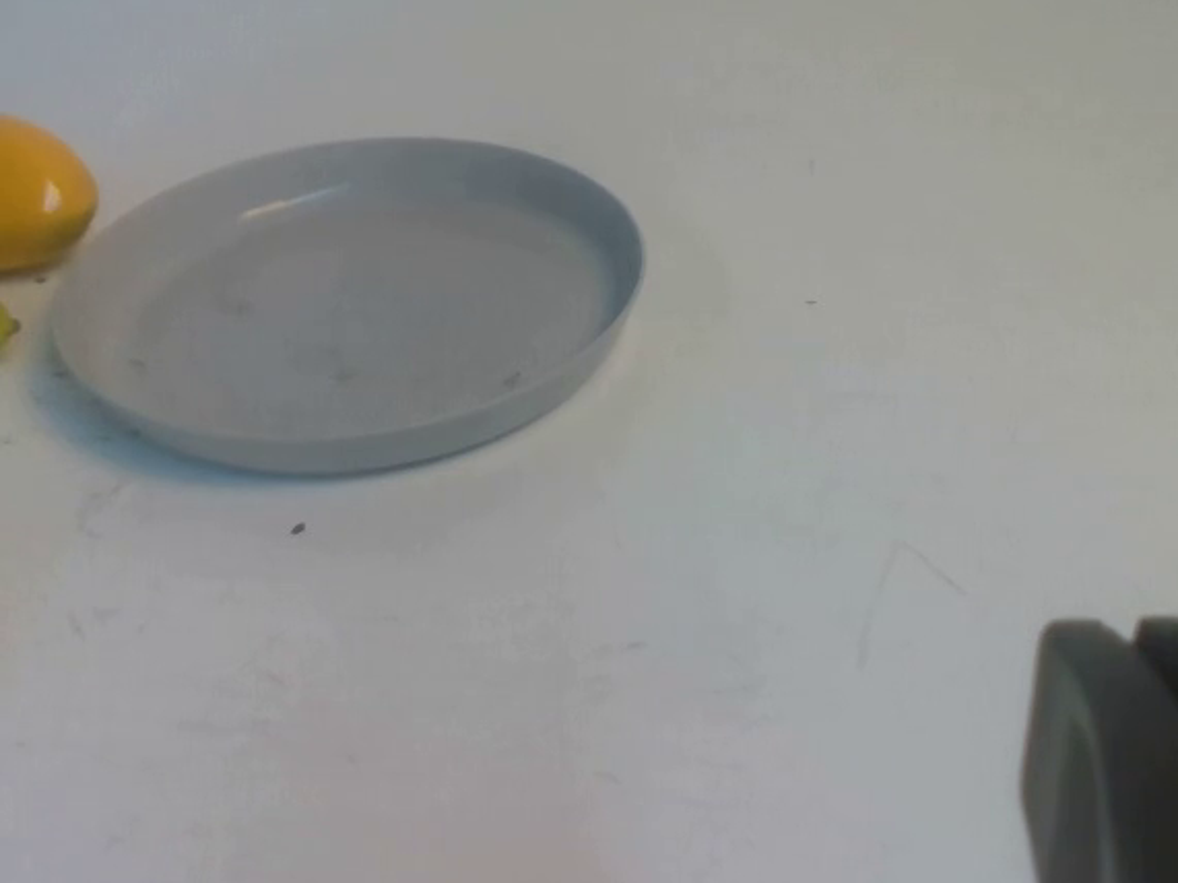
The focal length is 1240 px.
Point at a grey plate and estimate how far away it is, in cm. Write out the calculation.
Position in the image: (599, 304)
Endpoints: (53, 342), (639, 276)
Apparent size = √((639 − 53)² + (342 − 276)²) = 590 px
Physical size ≈ 18.9 cm
Distance from the camera = focal length × physical size / apparent size = 1240 × 18.9 / 590 = 39.7 cm
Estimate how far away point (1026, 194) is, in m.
0.49
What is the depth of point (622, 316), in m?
0.40
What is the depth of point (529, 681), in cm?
30.1
